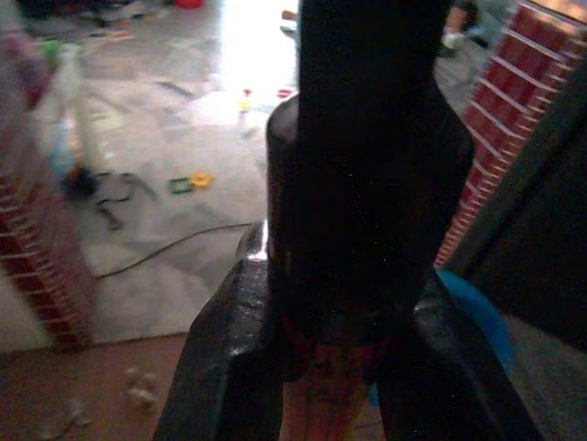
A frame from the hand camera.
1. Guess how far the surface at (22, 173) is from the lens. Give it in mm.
535 mm
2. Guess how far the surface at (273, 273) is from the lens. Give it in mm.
63 mm
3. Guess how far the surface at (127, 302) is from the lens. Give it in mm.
895 mm
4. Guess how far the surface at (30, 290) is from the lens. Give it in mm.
640 mm
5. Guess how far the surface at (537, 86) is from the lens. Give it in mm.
642 mm
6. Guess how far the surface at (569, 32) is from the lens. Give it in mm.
586 mm
